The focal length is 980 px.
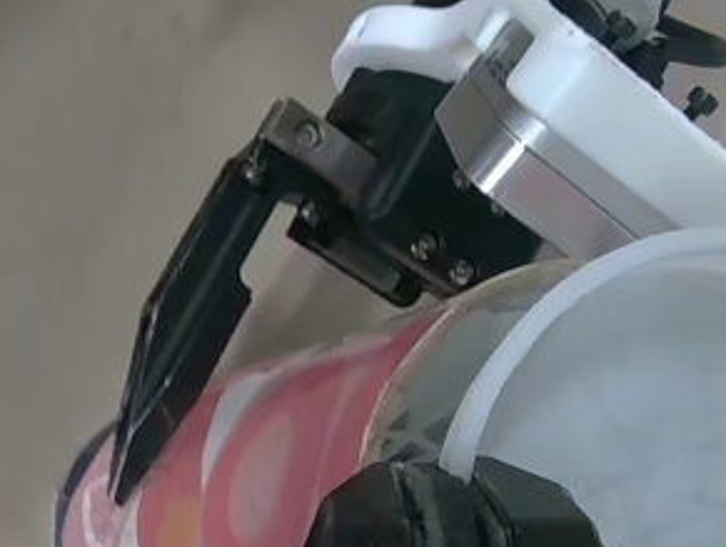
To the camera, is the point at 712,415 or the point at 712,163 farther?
the point at 712,163

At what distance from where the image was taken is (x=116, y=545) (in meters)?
0.18

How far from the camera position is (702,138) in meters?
0.15

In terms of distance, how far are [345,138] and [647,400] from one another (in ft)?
0.31

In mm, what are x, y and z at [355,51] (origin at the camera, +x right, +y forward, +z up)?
(-1, 189, 41)

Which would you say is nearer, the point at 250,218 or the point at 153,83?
the point at 250,218

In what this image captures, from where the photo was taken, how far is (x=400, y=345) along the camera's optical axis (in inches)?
4.78

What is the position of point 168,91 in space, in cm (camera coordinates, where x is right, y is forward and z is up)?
(-4.9, 25.5, 4.6)

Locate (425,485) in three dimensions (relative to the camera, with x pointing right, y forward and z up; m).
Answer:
(0.005, 0.083, -0.018)

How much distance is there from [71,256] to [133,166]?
28 millimetres

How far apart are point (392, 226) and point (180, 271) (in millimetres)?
43

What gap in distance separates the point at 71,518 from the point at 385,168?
10.2 centimetres

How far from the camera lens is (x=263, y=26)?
27.2 cm

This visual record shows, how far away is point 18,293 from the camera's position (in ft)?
0.74

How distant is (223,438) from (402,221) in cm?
6.4

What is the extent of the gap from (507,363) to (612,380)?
1.8 cm

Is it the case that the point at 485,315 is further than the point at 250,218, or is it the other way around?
the point at 250,218

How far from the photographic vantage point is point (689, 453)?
4.42 inches

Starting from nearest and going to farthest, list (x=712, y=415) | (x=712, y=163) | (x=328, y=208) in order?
1. (x=712, y=415)
2. (x=712, y=163)
3. (x=328, y=208)

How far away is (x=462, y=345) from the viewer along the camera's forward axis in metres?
0.11

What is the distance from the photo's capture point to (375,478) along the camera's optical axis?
8.5 centimetres

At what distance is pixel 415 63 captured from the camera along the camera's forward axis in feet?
0.59

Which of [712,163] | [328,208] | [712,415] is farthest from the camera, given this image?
[328,208]
